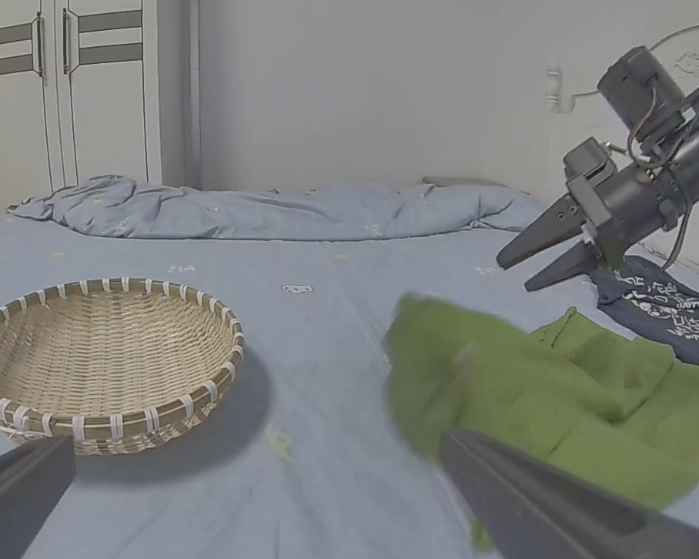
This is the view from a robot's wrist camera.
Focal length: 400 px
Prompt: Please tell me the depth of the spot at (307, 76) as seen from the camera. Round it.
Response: 173 cm

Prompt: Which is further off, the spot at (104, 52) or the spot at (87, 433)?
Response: The spot at (104, 52)

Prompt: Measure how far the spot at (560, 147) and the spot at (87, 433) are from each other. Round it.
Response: 174 cm

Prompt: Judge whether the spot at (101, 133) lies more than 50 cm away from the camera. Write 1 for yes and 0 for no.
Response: 1

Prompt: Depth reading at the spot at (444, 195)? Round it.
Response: 116 cm

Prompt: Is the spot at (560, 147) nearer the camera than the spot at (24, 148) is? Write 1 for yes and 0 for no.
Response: 0

